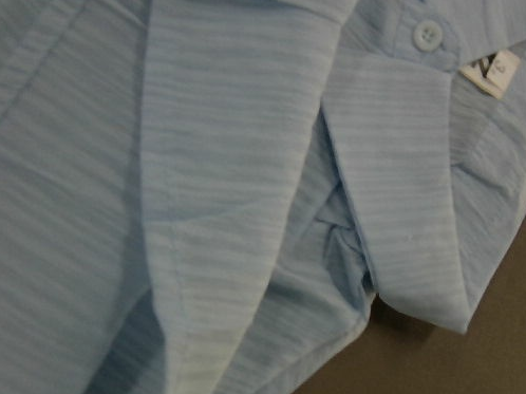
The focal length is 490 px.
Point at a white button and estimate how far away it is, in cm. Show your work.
Location: (427, 35)
Edge pixels: (427, 20), (427, 51)
Span in the image = 51 - 20 = 31 px
Real span ≈ 1.3 cm
Distance from the camera = focal length × real span / span in the image = 490 × 1.3 / 31 = 20.5 cm
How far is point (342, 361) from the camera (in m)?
0.187
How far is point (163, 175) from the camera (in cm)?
15.1
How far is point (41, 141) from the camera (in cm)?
14.0
